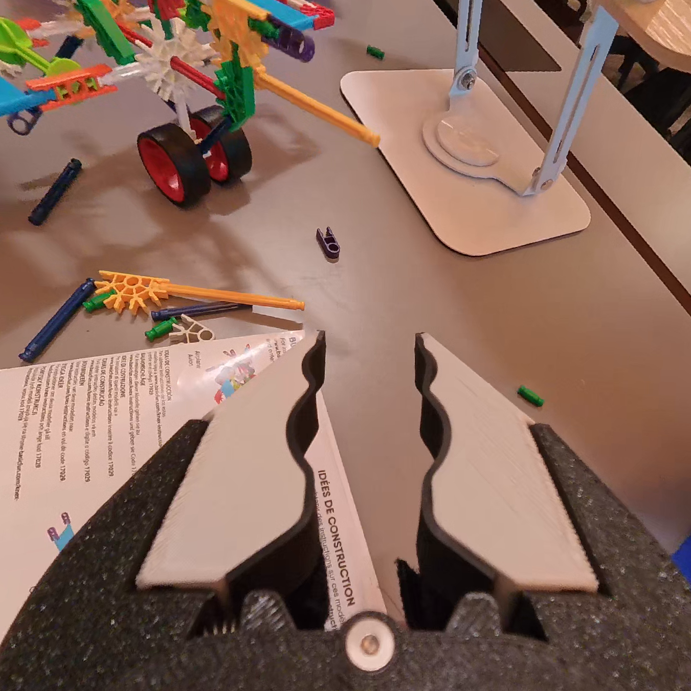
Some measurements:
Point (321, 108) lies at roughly 216 mm from the camera.
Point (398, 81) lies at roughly 417 mm from the camera.
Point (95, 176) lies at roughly 291 mm from the camera.
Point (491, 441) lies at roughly 85 mm from the camera.
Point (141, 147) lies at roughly 274 mm from the camera.
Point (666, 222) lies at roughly 391 mm from the camera.
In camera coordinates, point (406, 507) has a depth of 211 mm.
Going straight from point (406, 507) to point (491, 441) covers 143 mm.
